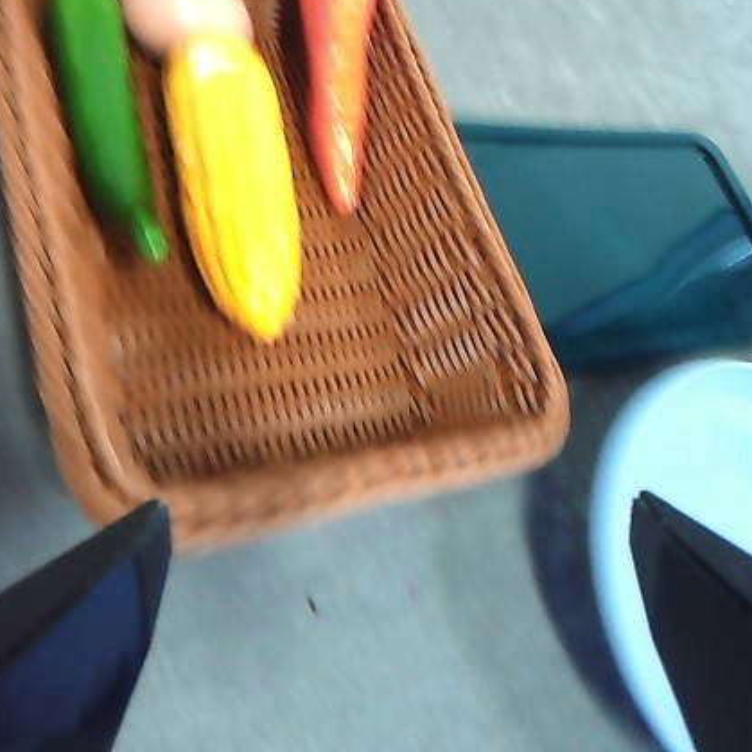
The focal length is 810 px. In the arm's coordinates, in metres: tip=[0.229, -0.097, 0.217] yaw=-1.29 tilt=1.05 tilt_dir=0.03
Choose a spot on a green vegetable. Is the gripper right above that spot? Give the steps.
Green vegetable: at (104, 90)
Where the gripper would land: (164, 743)
Error right in the image ≈ -0.075 m
Error up in the image ≈ 0.228 m
Image right, in the arm's axes = (cos(yaw), sin(yaw)) = (cos(-1.29), sin(-1.29)) = (0.277, -0.961)
Image up, in the arm's axes = (-sin(yaw), cos(yaw)) = (0.961, 0.277)
Move = error right · image right + error up · image up = -0.075 · (0.277, -0.961) + 0.228 · (0.961, 0.277) = (0.198, 0.135) m
Target = tip + move = (0.229, -0.097) + (0.198, 0.135) = (0.427, 0.038) m
Length of the move = √(0.198² + 0.135²) = 0.240 m
Lined up (within 0.02 m)? 0.240 ≥ 0.02, so no
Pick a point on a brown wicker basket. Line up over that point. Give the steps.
Brown wicker basket: at (356, 411)
Where the gripper would land: (164, 743)
Error right in the image ≈ 0.056 m
Error up in the image ≈ 0.129 m
Image right, in the arm's axes = (cos(yaw), sin(yaw)) = (cos(-1.29), sin(-1.29)) = (0.277, -0.961)
Image up, in the arm's axes = (-sin(yaw), cos(yaw)) = (0.961, 0.277)
Move = error right · image right + error up · image up = 0.056 · (0.277, -0.961) + 0.129 · (0.961, 0.277) = (0.139, -0.018) m
Target = tip + move = (0.229, -0.097) + (0.139, -0.018) = (0.368, -0.115) m
Length of the move = √(0.139² + (-0.018)²) = 0.140 m
Lined up before the move (within 0.02 m)? 0.140 ≥ 0.02, so no
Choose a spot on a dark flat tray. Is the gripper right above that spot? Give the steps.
Dark flat tray: at (623, 234)
Where the gripper would land: (164, 743)
Error right in the image ≈ 0.229 m
Error up in the image ≈ 0.297 m
Image right, in the arm's axes = (cos(yaw), sin(yaw)) = (cos(-1.29), sin(-1.29)) = (0.277, -0.961)
Image up, in the arm's axes = (-sin(yaw), cos(yaw)) = (0.961, 0.277)
Move = error right · image right + error up · image up = 0.229 · (0.277, -0.961) + 0.297 · (0.961, 0.277) = (0.349, -0.138) m
Target = tip + move = (0.229, -0.097) + (0.349, -0.138) = (0.578, -0.235) m
Length of the move = √(0.349² + (-0.138)²) = 0.375 m
Lined up (within 0.02 m)? 0.375 ≥ 0.02, so no
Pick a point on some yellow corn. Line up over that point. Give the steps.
Yellow corn: at (232, 187)
Where the gripper would land: (164, 743)
Error right in the image ≈ -0.019 m (measured parallel to the ground, though from here the point appears right of the landing spot)
Error up in the image ≈ 0.184 m
Image right, in the arm's axes = (cos(yaw), sin(yaw)) = (cos(-1.29), sin(-1.29)) = (0.277, -0.961)
Image up, in the arm's axes = (-sin(yaw), cos(yaw)) = (0.961, 0.277)
Move = error right · image right + error up · image up = -0.019 · (0.277, -0.961) + 0.184 · (0.961, 0.277) = (0.172, 0.069) m
Target = tip + move = (0.229, -0.097) + (0.172, 0.069) = (0.401, -0.028) m
Length of the move = √(0.172² + 0.069²) = 0.185 m
Lined up before the move (within 0.02 m)? 0.185 ≥ 0.02, so no
